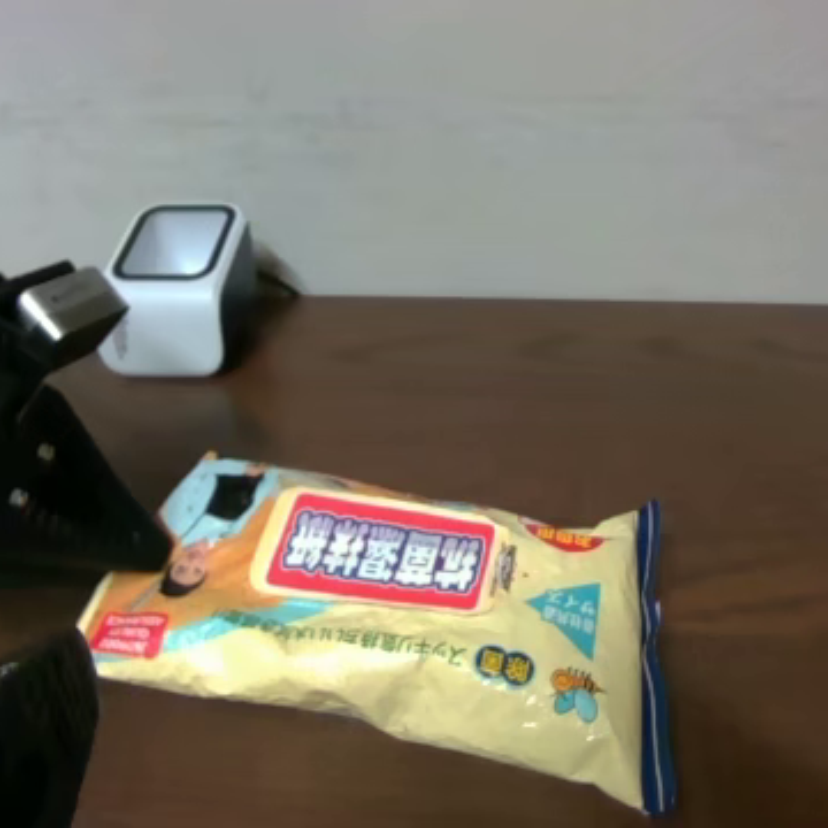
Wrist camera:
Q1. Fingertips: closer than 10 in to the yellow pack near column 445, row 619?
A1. Yep

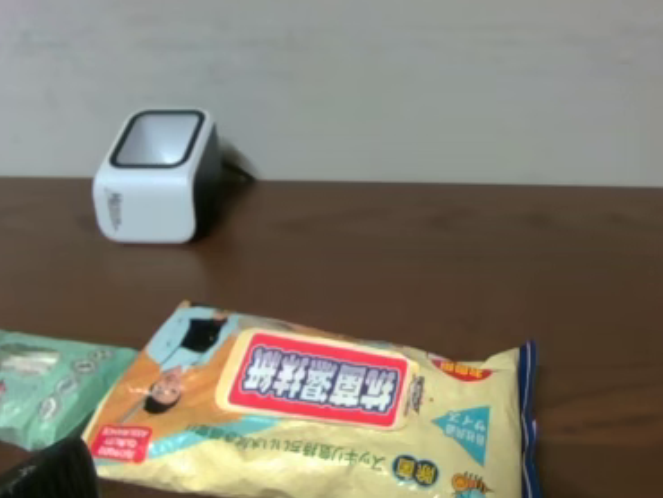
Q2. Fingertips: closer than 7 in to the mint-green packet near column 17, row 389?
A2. Nope

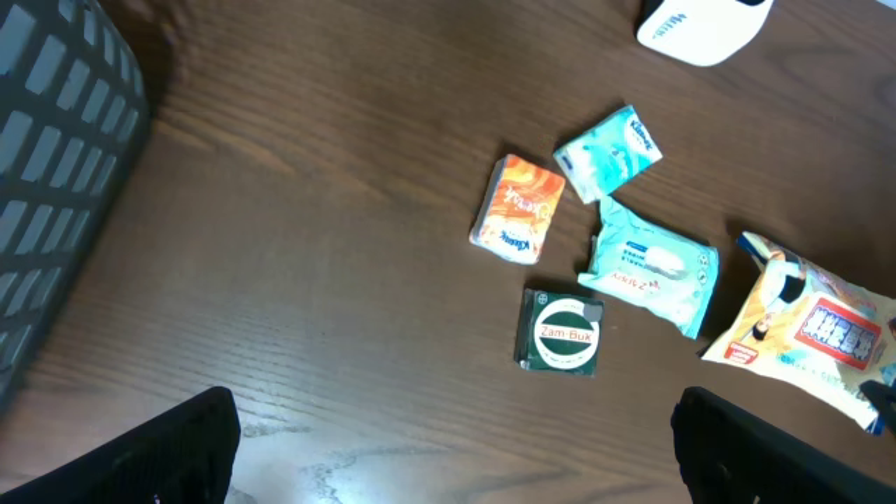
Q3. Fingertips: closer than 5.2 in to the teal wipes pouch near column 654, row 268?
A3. Nope

